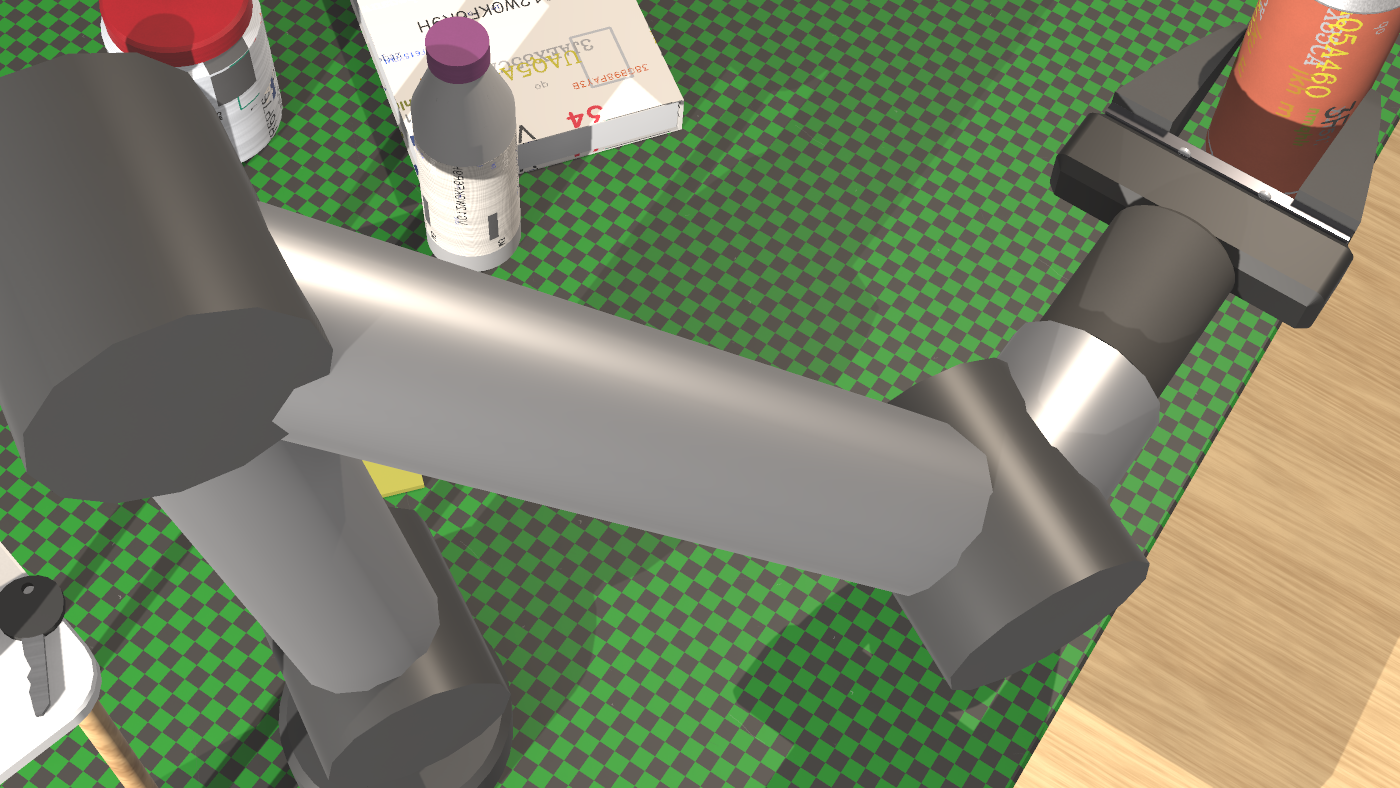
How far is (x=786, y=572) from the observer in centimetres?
89.0

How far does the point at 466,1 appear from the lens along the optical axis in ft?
3.353

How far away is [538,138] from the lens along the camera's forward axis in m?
0.978

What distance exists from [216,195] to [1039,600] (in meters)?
0.287

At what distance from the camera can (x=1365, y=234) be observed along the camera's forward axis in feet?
6.023

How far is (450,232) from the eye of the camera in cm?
93.5

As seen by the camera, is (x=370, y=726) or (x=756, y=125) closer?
(x=370, y=726)

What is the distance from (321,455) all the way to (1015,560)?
223mm

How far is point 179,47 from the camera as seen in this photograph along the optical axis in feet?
2.947

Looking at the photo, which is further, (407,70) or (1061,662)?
(407,70)

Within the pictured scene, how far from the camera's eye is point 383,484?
0.896 metres

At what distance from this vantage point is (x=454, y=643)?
71.4cm

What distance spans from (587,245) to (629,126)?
7.6cm

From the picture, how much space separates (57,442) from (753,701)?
47.9 centimetres

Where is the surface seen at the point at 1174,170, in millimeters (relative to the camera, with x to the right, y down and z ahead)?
(179, -84, 677)

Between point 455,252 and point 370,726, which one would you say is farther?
point 455,252

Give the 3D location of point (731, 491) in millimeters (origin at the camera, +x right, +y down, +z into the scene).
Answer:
(9, 29, 539)
